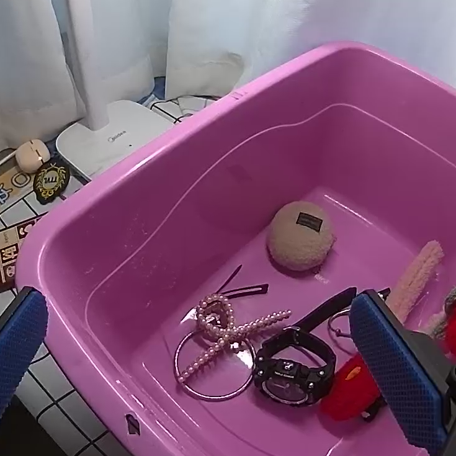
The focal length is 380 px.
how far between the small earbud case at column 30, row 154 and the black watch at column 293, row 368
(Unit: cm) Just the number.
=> 39.9
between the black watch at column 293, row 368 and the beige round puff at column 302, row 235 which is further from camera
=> beige round puff
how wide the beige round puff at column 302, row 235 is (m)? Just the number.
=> 0.068
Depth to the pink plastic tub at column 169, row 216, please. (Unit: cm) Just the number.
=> 25.8
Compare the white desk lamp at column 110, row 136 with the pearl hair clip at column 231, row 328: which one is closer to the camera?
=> pearl hair clip
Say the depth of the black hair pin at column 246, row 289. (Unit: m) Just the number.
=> 0.352
